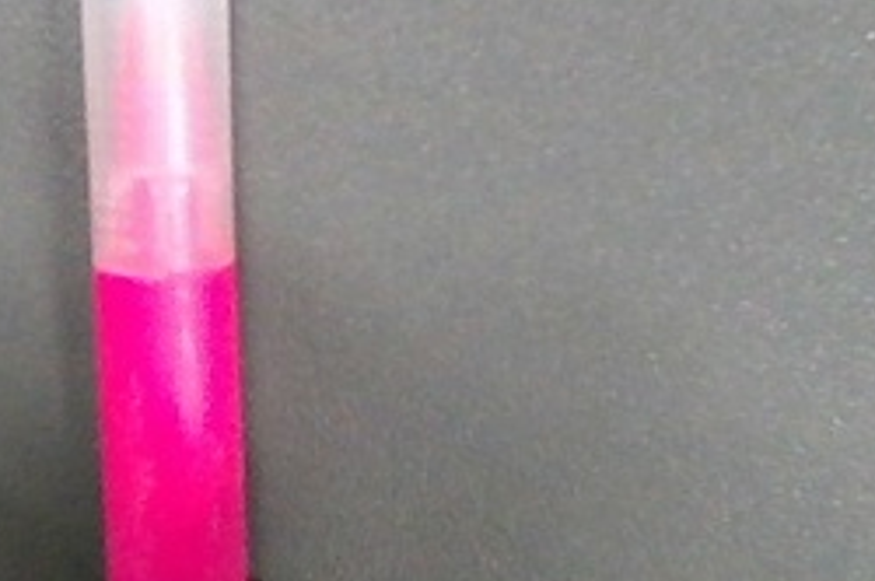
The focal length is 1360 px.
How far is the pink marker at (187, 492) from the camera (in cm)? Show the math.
Physical size ≈ 1.6 cm
Edge pixels: (104, 496), (248, 490)
Size in pixels = √((248 − 104)² + (496 − 490)²) = 144 px
Depth = focal length × physical size / size in pixels = 1360 × 1.6 / 144 = 15.1 cm
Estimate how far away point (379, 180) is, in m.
0.15
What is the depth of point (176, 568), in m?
0.14
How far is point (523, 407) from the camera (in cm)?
15.5
